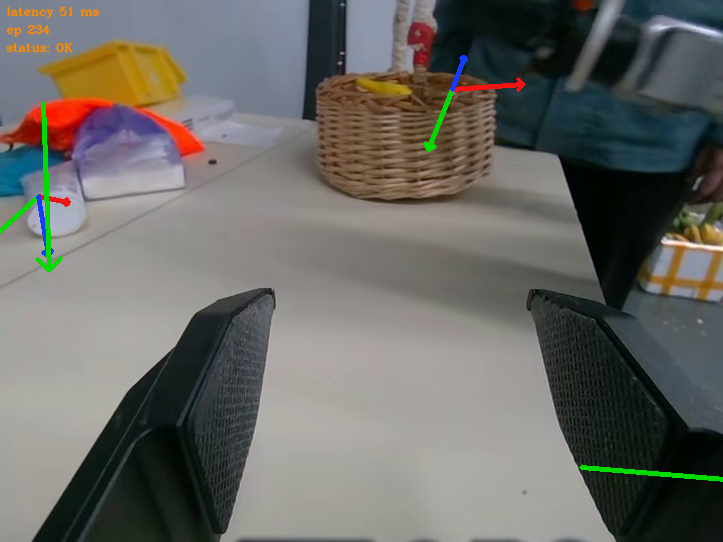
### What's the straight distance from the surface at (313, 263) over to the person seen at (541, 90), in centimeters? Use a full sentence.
The distance of the surface at (313, 263) from the person seen at (541, 90) is about 58.0cm.

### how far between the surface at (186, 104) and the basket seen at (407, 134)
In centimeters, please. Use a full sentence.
Measured point to point, the surface at (186, 104) and the basket seen at (407, 134) are 43.7cm apart.

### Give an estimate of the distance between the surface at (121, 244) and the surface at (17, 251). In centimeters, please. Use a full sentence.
The distance from the surface at (121, 244) to the surface at (17, 251) is 7.2cm.

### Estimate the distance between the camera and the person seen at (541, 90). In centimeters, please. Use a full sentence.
The distance from the camera to the person seen at (541, 90) comes out to 71.5cm.

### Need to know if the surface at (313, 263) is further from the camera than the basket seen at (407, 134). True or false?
False

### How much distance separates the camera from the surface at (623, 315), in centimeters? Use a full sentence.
The camera is separated from the surface at (623, 315) by 7.8cm.

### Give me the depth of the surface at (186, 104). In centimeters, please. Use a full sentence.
The surface at (186, 104) sits 69.2cm from the camera.

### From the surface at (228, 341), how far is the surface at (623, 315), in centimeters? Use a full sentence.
Measured in 3D, the distance from the surface at (228, 341) to the surface at (623, 315) is 6.8cm.

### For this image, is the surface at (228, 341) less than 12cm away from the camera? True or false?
True

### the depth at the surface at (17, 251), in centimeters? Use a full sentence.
The z-distance from the camera to the surface at (17, 251) is 32.9cm.

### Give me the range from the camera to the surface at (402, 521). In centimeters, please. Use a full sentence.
The z-distance from the camera to the surface at (402, 521) is 16.4cm.

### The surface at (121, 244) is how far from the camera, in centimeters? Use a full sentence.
Seen from the camera, the surface at (121, 244) lies at a depth of 34.6cm.

